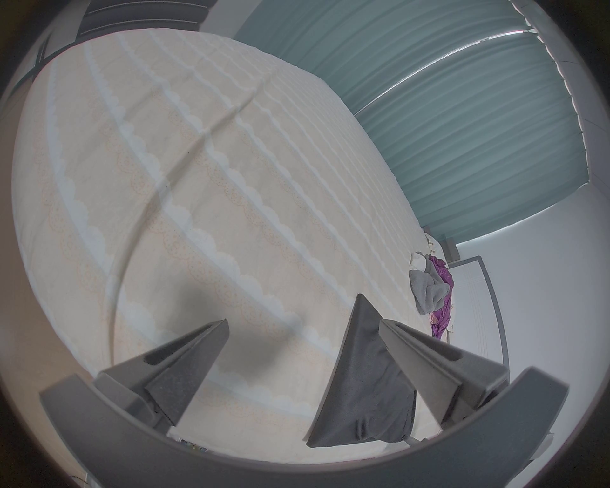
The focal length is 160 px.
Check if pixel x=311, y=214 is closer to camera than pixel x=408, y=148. Yes.
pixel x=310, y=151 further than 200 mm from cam Yes.
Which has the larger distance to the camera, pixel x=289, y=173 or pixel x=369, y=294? Pixel x=369, y=294.
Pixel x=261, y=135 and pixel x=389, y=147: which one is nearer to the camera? Pixel x=261, y=135.
